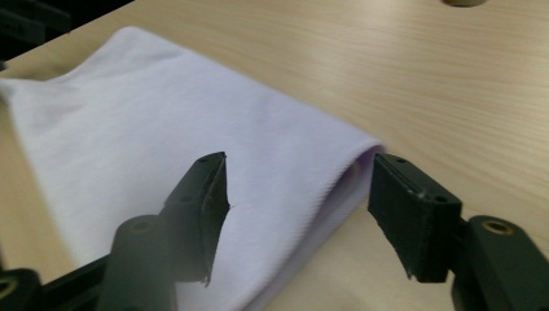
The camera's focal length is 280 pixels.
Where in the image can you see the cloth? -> (x=167, y=149)
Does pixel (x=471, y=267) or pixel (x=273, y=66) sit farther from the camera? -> pixel (x=273, y=66)
